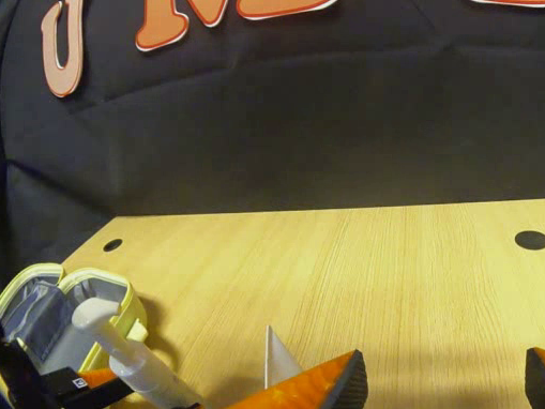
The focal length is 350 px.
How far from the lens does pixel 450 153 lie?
469mm

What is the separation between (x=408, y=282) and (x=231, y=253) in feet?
0.969

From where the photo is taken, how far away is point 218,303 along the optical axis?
0.458 metres

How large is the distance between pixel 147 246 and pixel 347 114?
484 mm

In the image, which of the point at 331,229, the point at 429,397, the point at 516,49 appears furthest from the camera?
the point at 331,229

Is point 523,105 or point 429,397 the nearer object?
point 429,397

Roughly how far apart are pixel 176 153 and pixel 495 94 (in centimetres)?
55.8

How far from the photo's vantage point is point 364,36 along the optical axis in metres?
0.406

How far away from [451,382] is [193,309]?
34.3 centimetres

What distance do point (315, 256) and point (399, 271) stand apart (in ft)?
0.436

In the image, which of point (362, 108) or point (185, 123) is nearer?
point (362, 108)

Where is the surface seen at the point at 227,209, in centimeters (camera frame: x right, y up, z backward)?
(-9.2, -1.0, -68.6)

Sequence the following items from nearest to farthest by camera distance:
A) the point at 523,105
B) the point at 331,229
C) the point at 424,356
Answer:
1. the point at 424,356
2. the point at 523,105
3. the point at 331,229

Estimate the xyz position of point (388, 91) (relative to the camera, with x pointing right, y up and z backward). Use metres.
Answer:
(0.151, 0.183, -0.444)

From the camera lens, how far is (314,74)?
0.464m

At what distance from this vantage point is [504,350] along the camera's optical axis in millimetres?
247

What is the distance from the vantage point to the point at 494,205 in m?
0.485

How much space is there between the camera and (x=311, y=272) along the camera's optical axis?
0.468m

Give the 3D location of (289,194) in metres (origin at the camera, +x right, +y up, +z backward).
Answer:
(0.030, 0.020, -0.617)

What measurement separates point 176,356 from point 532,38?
663mm

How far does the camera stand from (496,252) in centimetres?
38.3

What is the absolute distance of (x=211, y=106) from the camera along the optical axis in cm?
55.2

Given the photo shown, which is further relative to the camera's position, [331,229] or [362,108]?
[331,229]
